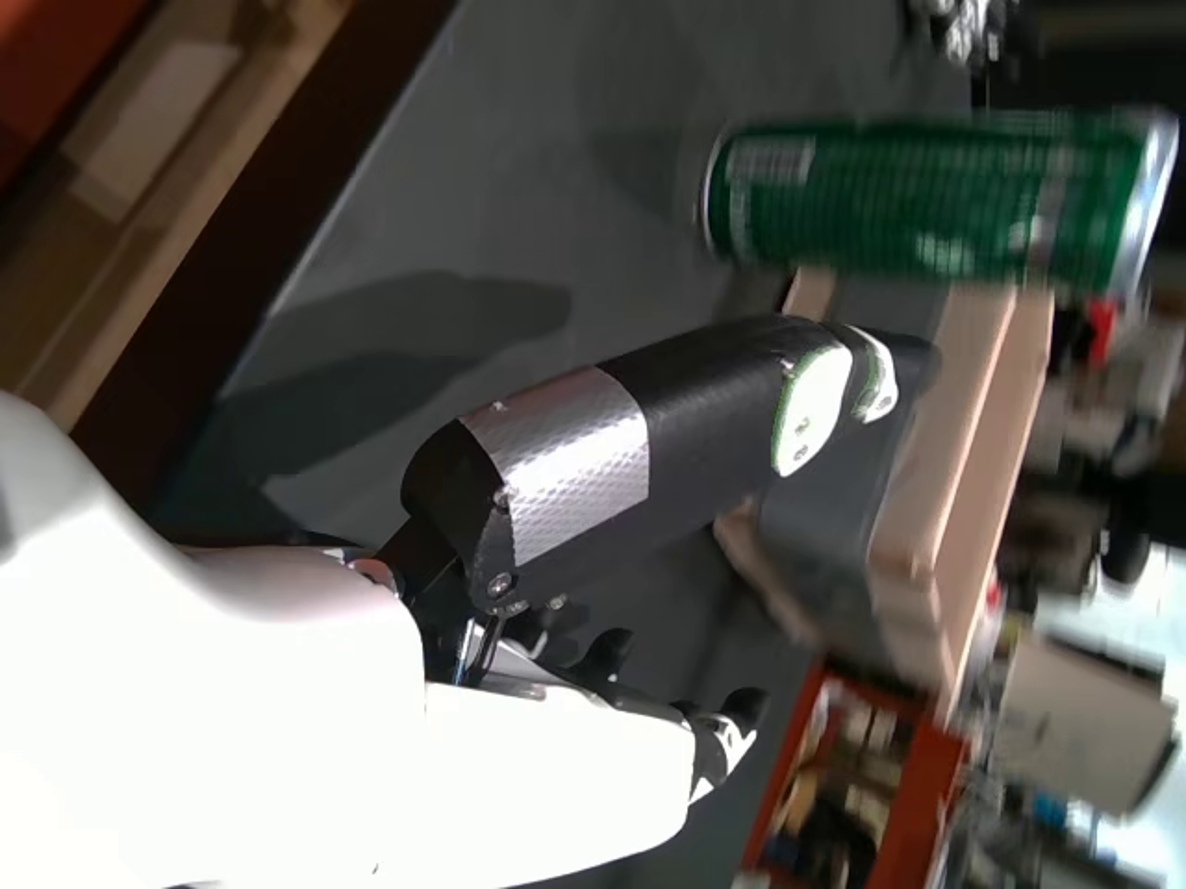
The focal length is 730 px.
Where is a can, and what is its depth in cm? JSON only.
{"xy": [936, 176], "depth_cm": 21.0}
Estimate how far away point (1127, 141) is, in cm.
18.9
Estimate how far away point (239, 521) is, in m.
0.135
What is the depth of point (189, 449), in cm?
12.5
